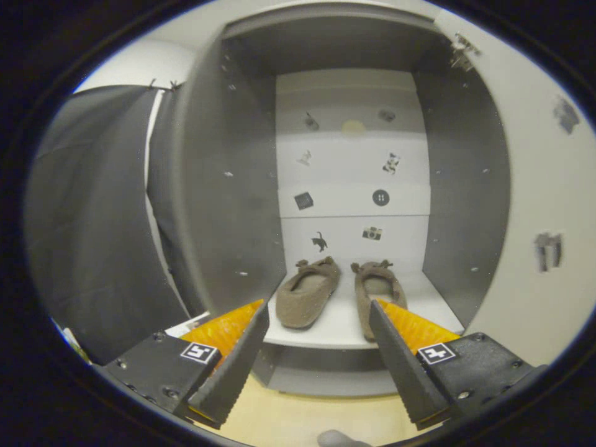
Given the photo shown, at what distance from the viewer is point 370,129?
41.7 cm

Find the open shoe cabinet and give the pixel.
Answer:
[225,187]

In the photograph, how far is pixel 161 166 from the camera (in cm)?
76.6

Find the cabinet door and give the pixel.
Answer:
(541, 205)

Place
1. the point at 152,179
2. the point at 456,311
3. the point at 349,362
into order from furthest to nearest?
the point at 152,179
the point at 349,362
the point at 456,311

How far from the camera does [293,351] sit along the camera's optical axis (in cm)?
40.4

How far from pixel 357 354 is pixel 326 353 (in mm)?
78

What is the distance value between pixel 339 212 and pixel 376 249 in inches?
5.57

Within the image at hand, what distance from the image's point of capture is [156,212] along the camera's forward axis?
2.611ft

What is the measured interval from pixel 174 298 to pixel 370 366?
94.6 centimetres

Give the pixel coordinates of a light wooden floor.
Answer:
[311, 419]

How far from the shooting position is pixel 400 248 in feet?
1.482

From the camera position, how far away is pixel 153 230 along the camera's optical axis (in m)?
0.781

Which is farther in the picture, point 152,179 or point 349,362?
point 152,179

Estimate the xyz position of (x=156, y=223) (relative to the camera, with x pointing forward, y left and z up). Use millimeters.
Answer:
(806, 704, 4)

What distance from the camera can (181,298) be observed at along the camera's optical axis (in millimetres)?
863

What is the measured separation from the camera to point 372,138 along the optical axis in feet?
1.376

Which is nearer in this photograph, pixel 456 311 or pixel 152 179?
pixel 456 311

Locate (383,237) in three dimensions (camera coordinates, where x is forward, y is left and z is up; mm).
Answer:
(458, -208, -39)

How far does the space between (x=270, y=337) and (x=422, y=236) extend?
430 mm
